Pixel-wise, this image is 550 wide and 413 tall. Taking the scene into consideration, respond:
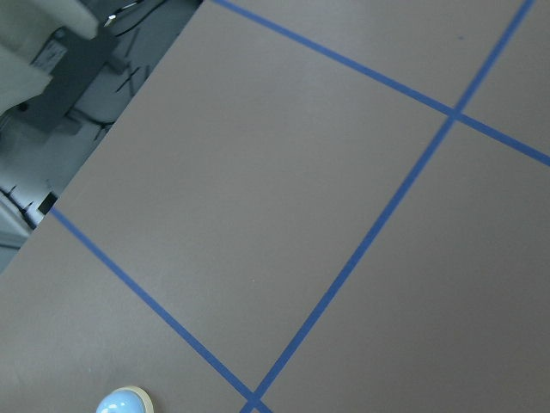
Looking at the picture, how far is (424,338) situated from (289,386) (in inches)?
5.93

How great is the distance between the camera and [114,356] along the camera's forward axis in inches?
19.67

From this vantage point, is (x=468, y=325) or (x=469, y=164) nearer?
(x=468, y=325)

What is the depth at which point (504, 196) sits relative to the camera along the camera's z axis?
0.42 metres

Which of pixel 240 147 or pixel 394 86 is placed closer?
pixel 394 86

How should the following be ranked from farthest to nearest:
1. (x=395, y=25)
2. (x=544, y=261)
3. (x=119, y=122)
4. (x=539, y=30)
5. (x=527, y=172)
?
(x=119, y=122), (x=395, y=25), (x=539, y=30), (x=527, y=172), (x=544, y=261)

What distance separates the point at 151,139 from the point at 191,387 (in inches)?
13.56

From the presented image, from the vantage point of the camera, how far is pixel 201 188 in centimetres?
53.7

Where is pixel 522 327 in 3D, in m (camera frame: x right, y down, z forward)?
(0.237, 0.114, 0.381)

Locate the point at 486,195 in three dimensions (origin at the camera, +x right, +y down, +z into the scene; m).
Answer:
(0.227, -0.013, 0.427)

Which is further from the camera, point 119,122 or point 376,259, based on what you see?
point 119,122

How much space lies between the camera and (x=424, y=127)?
47.0 centimetres

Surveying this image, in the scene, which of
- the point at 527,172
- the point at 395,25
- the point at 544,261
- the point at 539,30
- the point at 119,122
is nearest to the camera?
the point at 544,261

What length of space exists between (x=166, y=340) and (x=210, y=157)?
24.2 centimetres

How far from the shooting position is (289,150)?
0.52m

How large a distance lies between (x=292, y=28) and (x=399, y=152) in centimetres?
24.9

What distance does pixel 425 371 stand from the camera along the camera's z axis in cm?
39.4

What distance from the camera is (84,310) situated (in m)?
0.53

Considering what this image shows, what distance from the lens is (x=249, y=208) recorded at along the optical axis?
0.51m

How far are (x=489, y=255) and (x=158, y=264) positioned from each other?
1.279 feet

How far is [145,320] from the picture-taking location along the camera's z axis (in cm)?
50.2

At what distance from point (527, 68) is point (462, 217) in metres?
0.19

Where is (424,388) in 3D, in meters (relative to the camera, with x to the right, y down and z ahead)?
(0.147, 0.176, 0.389)
